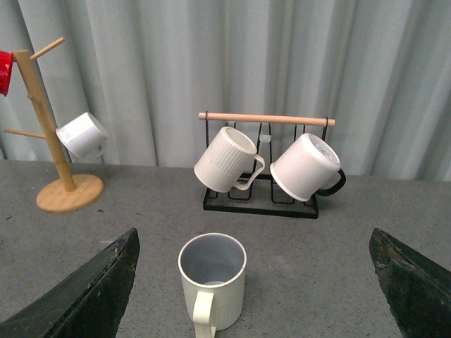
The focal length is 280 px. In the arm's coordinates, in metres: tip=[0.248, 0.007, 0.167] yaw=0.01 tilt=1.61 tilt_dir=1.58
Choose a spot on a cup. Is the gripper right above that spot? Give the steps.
Cup: at (213, 279)
Spot straight below the gripper: below the picture
Gap right in the picture ≈ -0.035 m
Gap up in the picture ≈ 0.214 m
Picture right, in the arm's axes = (cos(yaw), sin(yaw)) = (cos(0.01), sin(0.01)) = (1.000, 0.010)
Picture up, in the arm's axes = (-sin(yaw), cos(yaw)) = (-0.010, 1.000)
Move = gap right × picture right + gap up × picture up = -0.035 × (1.000, 0.010) + 0.214 × (-0.010, 1.000) = (-0.037, 0.214) m
New position = tip + move = (0.248, 0.007) + (-0.037, 0.214) = (0.211, 0.221) m
Length of the move = √((-0.037)² + 0.214²) = 0.217 m
Lined up (within 0.02 m)? 0.217 ≥ 0.02, so no
